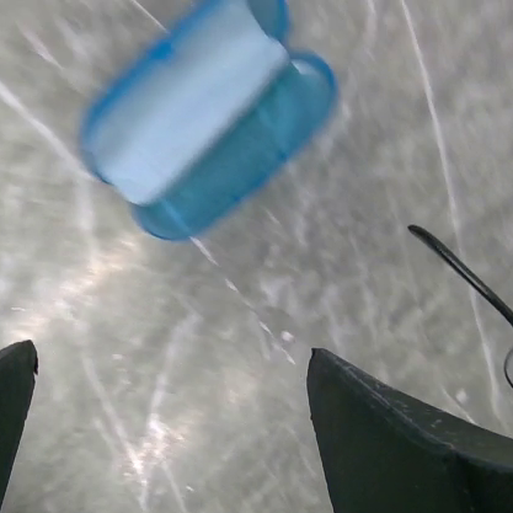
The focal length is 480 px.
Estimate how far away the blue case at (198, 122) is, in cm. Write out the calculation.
Actual span ≈ 14.3 cm
Edges: (121, 192), (284, 46)
Span in the image = √((284 - 121)² + (192 - 46)²) = 219 px
Distance from the camera = focal length × actual span / span in the image = 480 × 14.3 / 219 = 31.3 cm
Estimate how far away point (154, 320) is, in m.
0.36
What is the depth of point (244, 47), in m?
0.32
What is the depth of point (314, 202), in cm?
34.7
